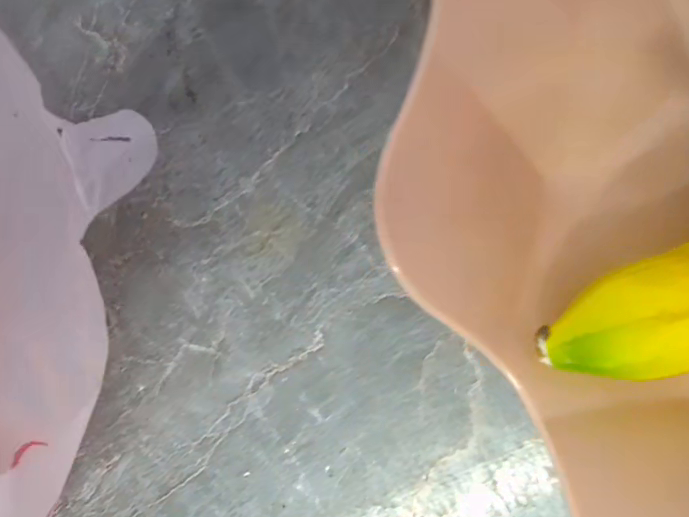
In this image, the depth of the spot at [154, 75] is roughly 239 millimeters.
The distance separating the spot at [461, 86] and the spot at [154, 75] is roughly 120 millimeters.
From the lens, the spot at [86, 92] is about 246 millimeters away.
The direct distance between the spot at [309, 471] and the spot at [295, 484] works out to 8 millimeters.
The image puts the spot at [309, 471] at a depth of 240 millimeters.
